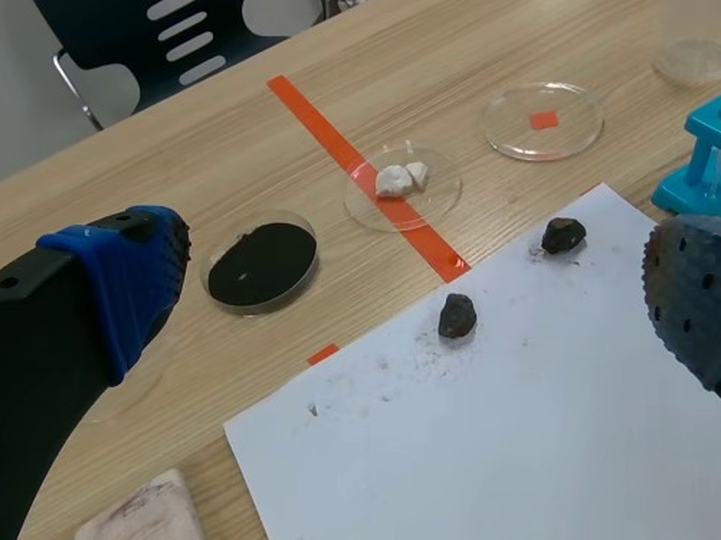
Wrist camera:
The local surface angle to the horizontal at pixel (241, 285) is 3°.
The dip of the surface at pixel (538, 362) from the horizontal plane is 0°.
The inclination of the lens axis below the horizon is 50°.
